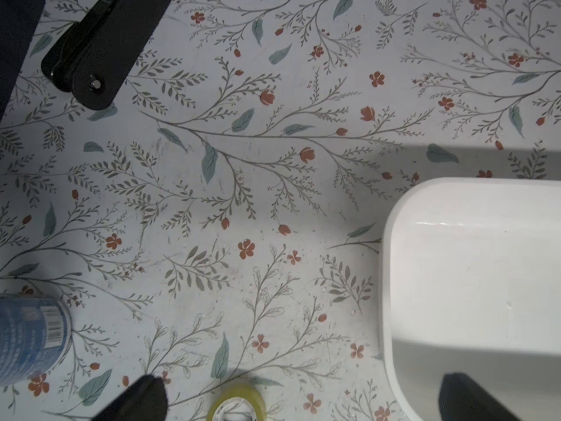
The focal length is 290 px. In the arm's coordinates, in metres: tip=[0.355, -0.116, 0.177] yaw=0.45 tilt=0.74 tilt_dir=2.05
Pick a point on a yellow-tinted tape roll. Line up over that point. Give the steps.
Yellow-tinted tape roll: pixel (243, 391)
Where the gripper would land: (304, 338)
Error right in the picture ~ -0.050 m
Error up in the picture ~ -0.037 m
Picture right, in the arm's axes = (cos(yaw), sin(yaw)) = (cos(0.45), sin(0.45)) = (0.900, 0.435)
Picture up, in the arm's axes = (-sin(yaw), cos(yaw)) = (-0.435, 0.900)
Move = error right * picture right + error up * picture up = -0.050 * (0.900, 0.435) + (-0.037) * (-0.435, 0.900) = (-0.029, -0.055) m
New position = tip + move = (0.355, -0.116) + (-0.029, -0.055) = (0.326, -0.171) m
Distance to move = sqrt((-0.029)**2 + (-0.055)**2) = 0.062 m
Lined up before moving (within 0.02 m)? 0.062 >= 0.02, so no
